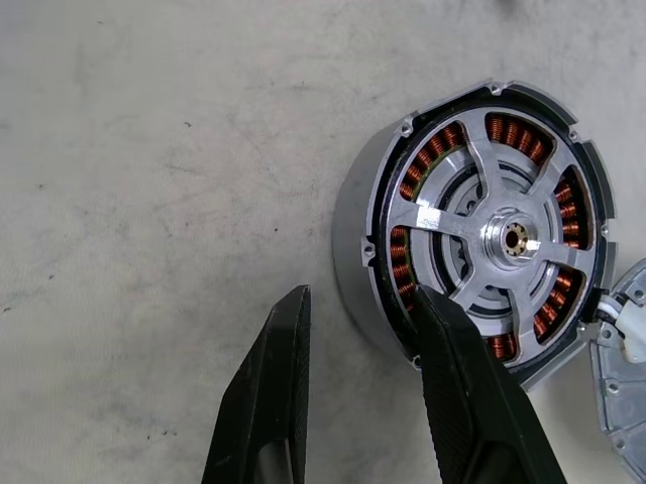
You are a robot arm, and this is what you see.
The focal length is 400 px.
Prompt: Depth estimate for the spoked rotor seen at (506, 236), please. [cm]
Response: Approximately 11.7 cm.

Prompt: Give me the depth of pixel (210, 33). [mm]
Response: Approximately 115 mm.

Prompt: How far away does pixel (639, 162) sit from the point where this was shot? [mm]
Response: Approximately 185 mm.

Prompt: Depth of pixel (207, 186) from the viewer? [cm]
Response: Approximately 11.3 cm.

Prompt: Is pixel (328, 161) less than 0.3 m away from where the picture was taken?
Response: Yes.

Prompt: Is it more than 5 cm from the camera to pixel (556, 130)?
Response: Yes.

